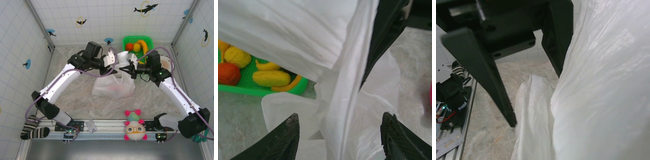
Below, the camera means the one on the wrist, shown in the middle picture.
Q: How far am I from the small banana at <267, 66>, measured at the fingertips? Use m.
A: 0.427
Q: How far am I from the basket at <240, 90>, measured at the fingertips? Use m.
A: 0.359
